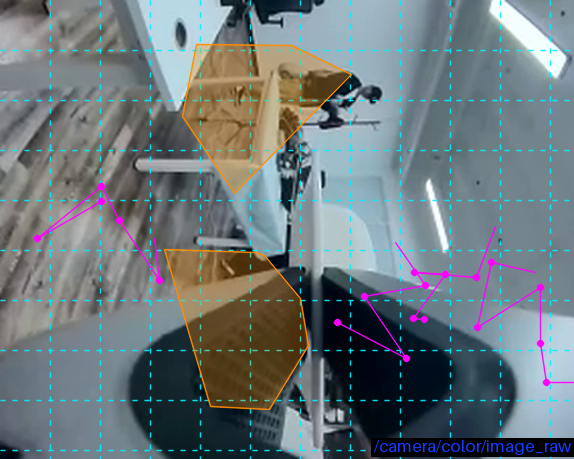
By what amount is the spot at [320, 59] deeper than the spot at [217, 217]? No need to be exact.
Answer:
63 cm
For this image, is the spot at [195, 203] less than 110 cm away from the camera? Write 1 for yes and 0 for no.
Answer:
0
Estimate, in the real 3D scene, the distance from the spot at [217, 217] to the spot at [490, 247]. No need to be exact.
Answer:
388 cm
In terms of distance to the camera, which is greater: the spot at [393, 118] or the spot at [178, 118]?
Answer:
the spot at [393, 118]
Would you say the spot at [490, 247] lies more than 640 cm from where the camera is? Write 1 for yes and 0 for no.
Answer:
0
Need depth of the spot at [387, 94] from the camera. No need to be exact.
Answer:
425 cm
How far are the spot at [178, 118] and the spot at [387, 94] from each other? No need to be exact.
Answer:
348 cm
